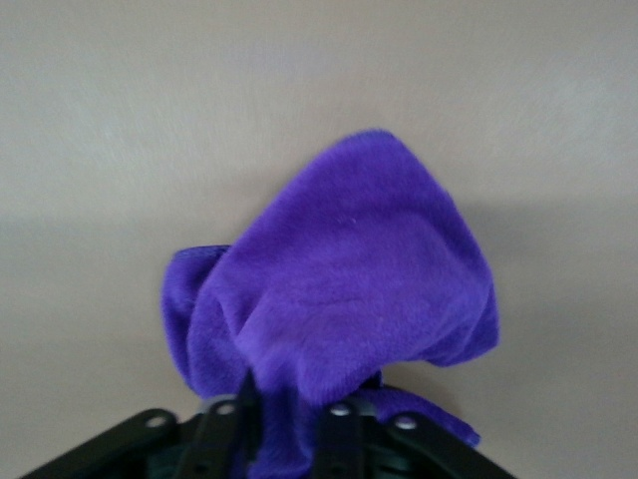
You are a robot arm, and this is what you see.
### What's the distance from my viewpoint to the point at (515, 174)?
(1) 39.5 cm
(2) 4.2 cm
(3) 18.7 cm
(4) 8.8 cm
(3)

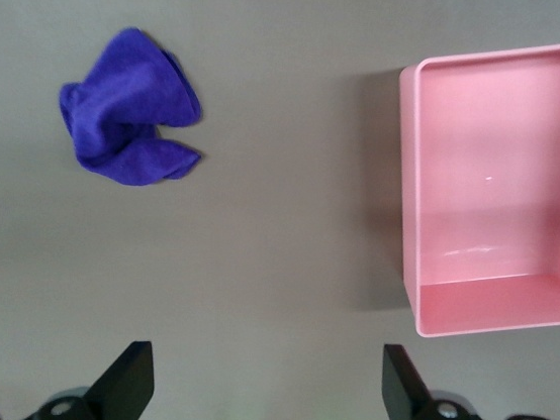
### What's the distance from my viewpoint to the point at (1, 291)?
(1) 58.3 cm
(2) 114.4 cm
(1)

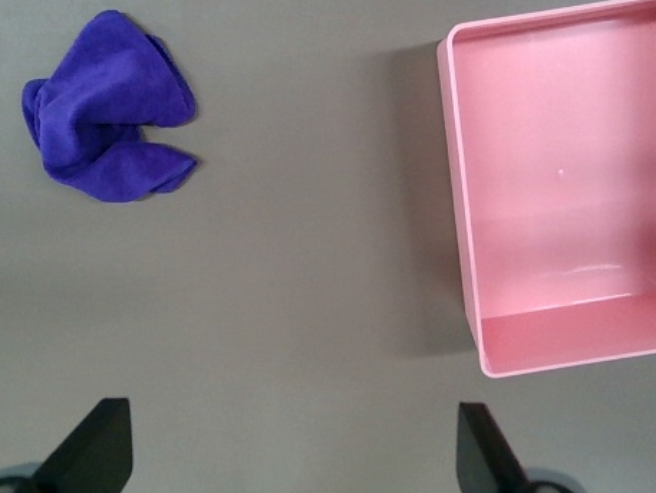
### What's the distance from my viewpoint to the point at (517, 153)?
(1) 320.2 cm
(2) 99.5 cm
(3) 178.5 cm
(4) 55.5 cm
(4)

